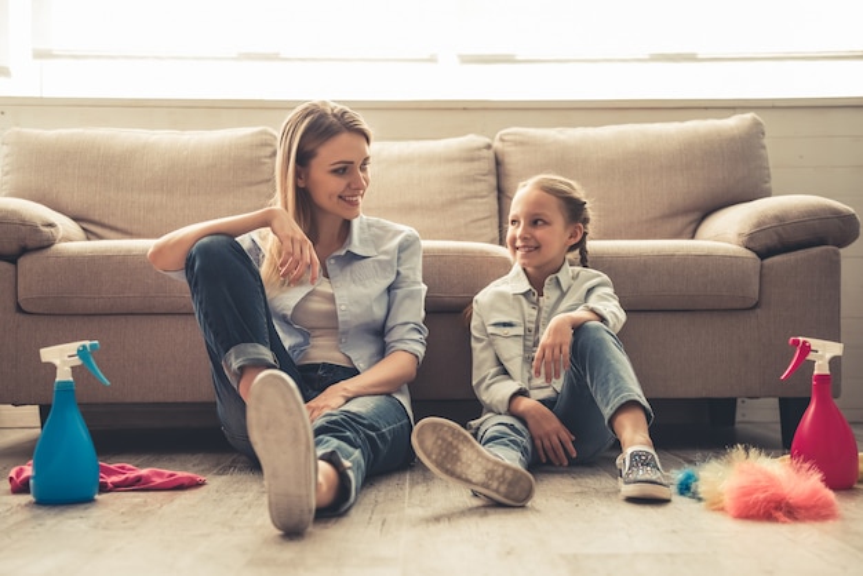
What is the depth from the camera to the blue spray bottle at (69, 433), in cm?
164.6
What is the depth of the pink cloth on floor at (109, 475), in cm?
179.5
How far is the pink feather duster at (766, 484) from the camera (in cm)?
152.2
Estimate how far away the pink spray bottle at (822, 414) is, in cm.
177.4
